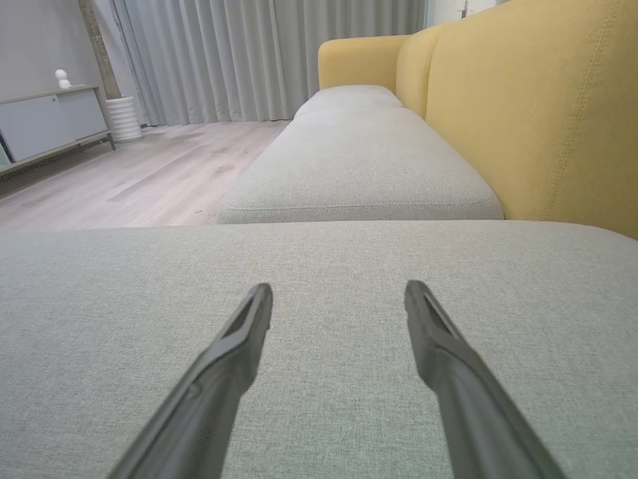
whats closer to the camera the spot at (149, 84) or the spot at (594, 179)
The spot at (594, 179)
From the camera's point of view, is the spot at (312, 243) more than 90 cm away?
No
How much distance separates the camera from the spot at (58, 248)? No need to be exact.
44 cm
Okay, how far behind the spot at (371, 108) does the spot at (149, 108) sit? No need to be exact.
238 cm
